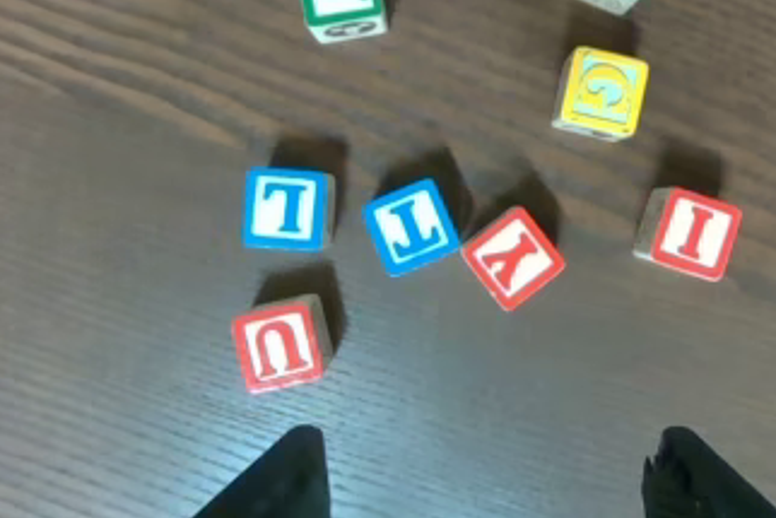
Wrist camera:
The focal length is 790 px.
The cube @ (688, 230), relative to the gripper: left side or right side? right
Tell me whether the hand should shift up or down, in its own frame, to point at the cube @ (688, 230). down
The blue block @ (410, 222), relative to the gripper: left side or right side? left
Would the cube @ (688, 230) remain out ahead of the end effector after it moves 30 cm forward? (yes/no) no
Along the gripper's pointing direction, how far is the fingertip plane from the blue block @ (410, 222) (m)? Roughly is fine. 0.20 m
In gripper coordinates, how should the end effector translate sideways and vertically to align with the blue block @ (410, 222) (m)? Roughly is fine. 0.03 m left, then 0.07 m down
